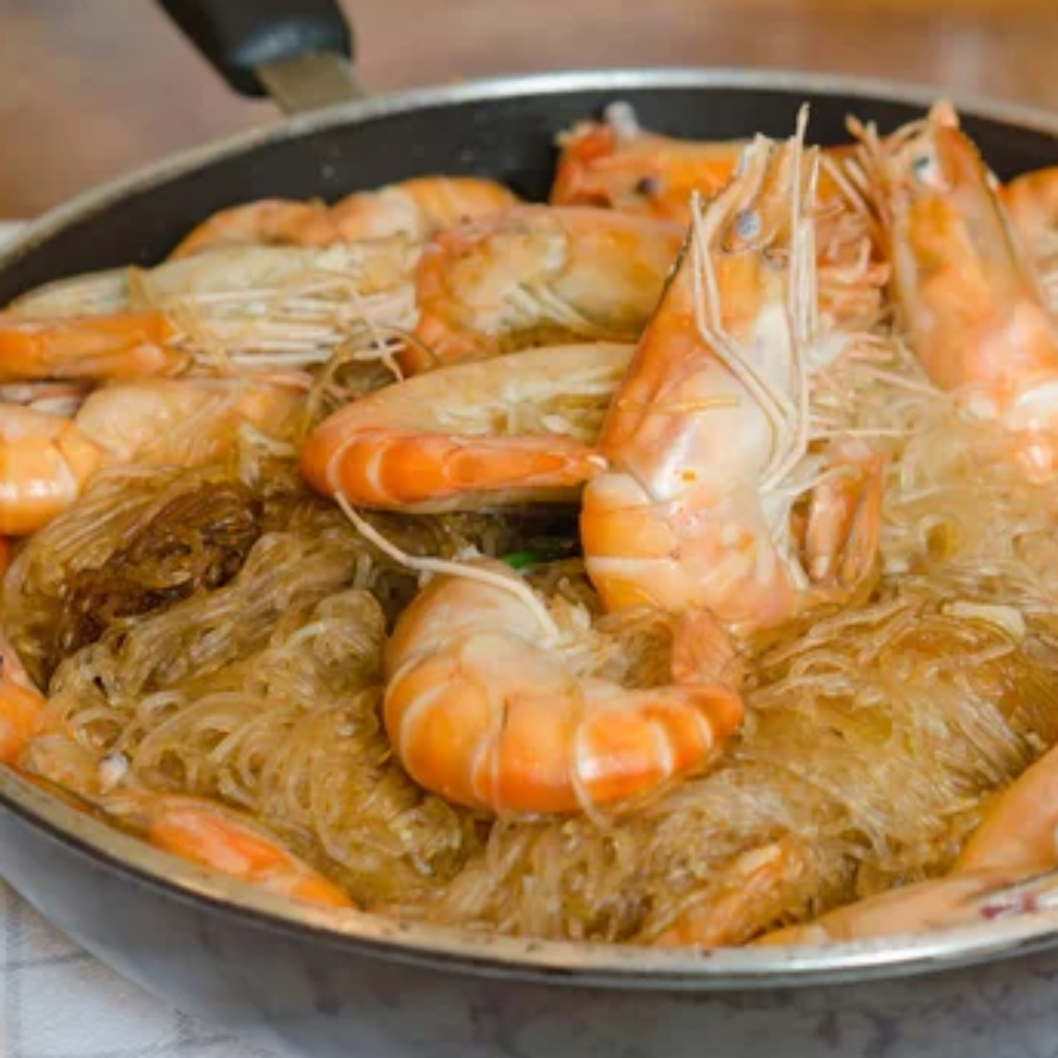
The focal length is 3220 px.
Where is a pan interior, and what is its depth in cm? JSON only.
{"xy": [524, 164], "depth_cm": 68.8}
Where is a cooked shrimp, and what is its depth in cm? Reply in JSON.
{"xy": [730, 429], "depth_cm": 53.0}
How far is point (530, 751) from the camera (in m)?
0.483
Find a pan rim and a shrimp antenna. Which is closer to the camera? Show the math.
Pan rim: pixel (635, 954), depth ≈ 44.9 cm
Shrimp antenna: pixel (453, 570), depth ≈ 51.6 cm
Compare the depths: 44.9 < 51.6
Closer to the camera: pan rim
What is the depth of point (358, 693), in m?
0.527
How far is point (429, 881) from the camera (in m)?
0.501
